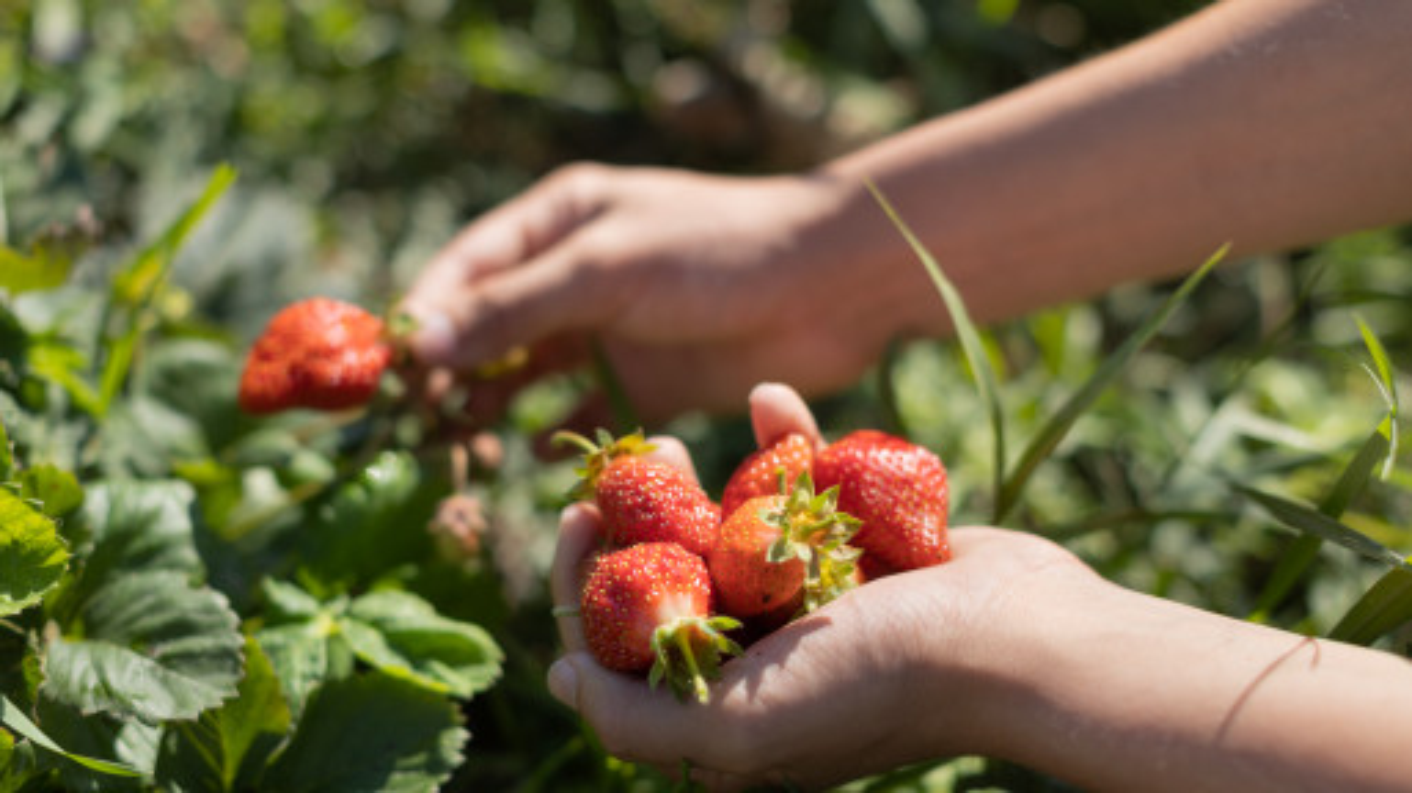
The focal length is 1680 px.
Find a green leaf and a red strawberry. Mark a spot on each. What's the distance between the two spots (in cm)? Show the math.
Green leaf: pixel (961, 334), depth ≈ 45.3 cm
Red strawberry: pixel (656, 618), depth ≈ 38.9 cm
Offset in the image plane ≈ 10.5 cm
Depth offset = 45.3 − 38.9 = 6.4 cm
Total distance = √(offset in the image plane² + depth offset²) = √(10.5² + 6.4²) = 12.3 cm
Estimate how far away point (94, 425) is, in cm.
48.3
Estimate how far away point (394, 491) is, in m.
0.477
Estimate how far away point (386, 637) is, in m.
0.446
